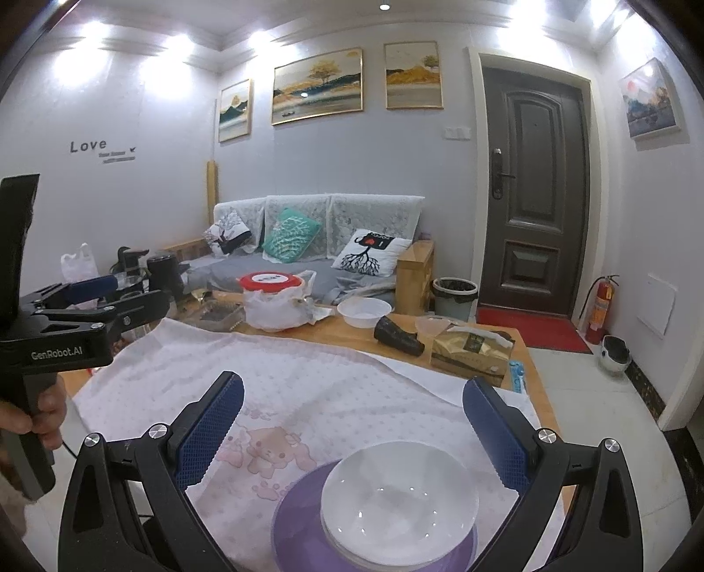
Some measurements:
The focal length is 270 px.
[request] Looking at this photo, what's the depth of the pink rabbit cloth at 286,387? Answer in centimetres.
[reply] Approximately 46.4 centimetres
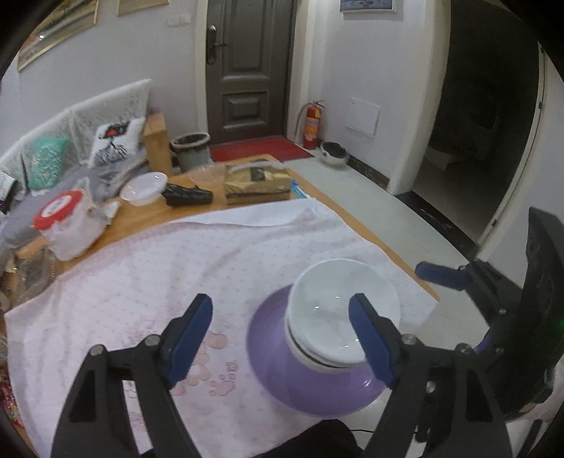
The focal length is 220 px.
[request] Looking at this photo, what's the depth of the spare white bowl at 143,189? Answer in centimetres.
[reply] Approximately 54.0 centimetres
